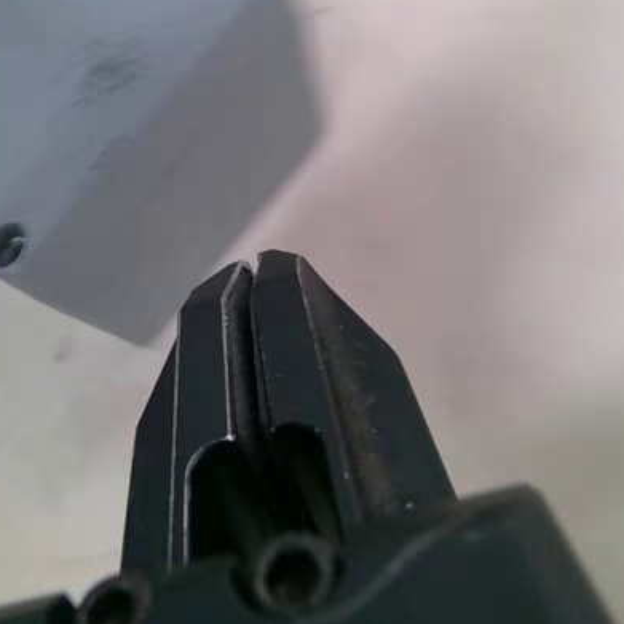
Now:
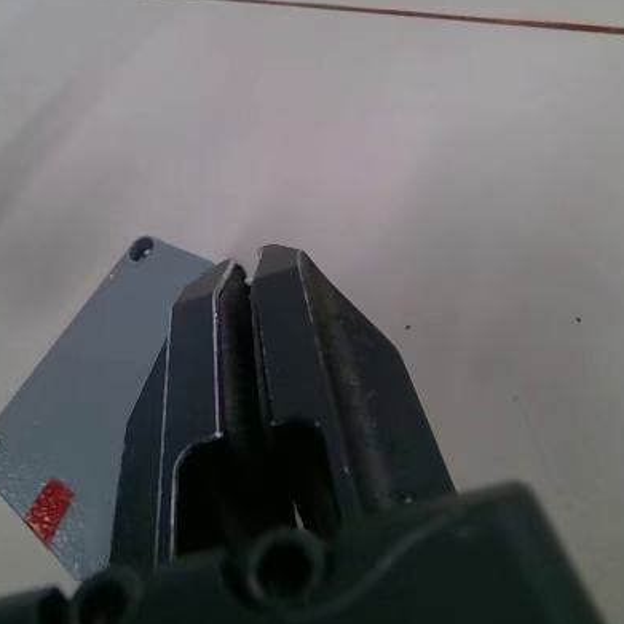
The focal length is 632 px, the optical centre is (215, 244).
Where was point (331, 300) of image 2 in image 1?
on the gripper
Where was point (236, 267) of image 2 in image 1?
on the gripper
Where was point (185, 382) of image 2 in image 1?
on the gripper
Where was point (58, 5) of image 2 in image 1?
out of view
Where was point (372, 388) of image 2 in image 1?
on the gripper
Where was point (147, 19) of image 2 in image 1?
out of view
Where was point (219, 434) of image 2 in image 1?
on the gripper
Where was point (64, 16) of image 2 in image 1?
out of view
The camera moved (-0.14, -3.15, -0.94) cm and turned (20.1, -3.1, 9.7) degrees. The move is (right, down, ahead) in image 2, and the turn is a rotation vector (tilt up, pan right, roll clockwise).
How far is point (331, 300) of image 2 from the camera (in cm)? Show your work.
Same point in image 1: it moves with the camera, so can't triangulate
Depth by eye ~ 7.7 cm
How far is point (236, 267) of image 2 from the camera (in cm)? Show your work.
Same point in image 1: it moves with the camera, so can't triangulate
Depth by eye ~ 10.8 cm
